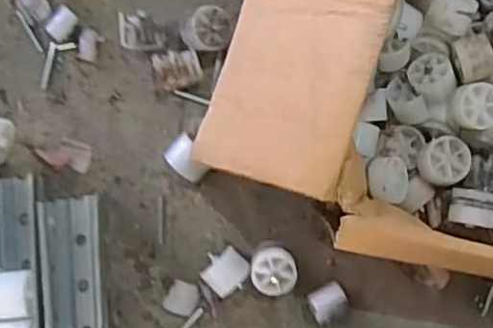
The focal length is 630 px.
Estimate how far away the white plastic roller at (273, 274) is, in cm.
50.2
